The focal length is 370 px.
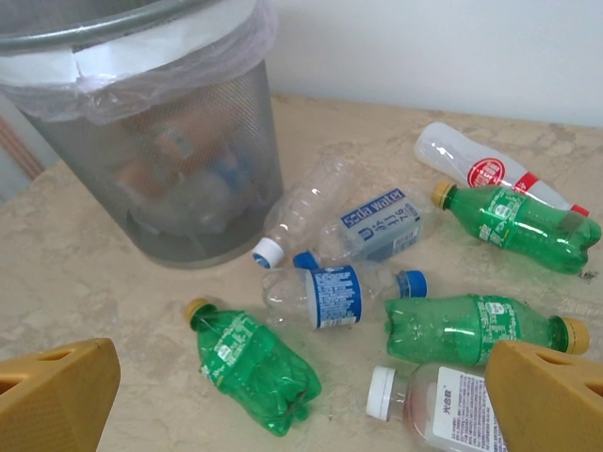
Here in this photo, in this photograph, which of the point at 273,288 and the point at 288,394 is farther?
the point at 273,288

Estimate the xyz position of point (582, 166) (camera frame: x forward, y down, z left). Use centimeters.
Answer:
(47.8, -7.5, -36.9)

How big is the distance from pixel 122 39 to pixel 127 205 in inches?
7.31

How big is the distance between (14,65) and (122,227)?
0.219 m

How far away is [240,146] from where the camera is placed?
362 millimetres

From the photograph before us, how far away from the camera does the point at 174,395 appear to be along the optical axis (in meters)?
0.351

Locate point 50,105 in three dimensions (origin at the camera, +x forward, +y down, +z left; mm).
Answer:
(266, -85, 180)

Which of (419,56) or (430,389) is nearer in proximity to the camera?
(430,389)

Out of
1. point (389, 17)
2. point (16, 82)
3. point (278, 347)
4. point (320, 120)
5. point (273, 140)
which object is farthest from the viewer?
point (320, 120)

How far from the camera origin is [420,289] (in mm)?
357

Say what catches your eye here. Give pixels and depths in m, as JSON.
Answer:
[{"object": "bin", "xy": [160, 170], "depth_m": 0.330}]

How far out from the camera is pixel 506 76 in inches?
21.09

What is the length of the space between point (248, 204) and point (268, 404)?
206 millimetres

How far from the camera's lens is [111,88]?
0.835 ft

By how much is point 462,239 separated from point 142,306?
375 millimetres

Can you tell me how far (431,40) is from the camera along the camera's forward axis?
0.543 metres

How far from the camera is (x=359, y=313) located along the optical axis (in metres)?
0.338

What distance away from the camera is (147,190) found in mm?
350
